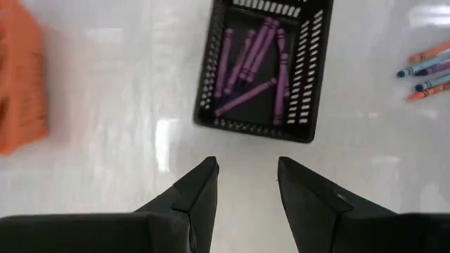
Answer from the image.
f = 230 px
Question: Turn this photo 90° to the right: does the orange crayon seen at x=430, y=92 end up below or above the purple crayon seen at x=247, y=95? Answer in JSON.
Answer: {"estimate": "below"}

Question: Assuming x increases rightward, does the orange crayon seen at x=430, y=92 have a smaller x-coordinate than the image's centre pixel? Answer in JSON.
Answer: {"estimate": "no"}

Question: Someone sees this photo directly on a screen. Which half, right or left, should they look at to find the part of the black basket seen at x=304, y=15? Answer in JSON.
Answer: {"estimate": "right"}

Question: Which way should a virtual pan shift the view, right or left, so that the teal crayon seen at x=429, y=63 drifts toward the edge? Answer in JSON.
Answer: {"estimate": "left"}

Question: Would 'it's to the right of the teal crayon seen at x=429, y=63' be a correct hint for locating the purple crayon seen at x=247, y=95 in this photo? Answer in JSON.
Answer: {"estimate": "no"}

